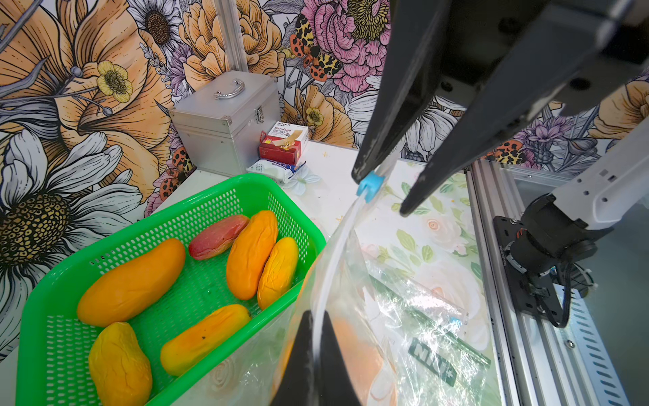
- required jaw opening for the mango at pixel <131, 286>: 3 inches
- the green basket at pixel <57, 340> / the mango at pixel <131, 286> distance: 3 inches
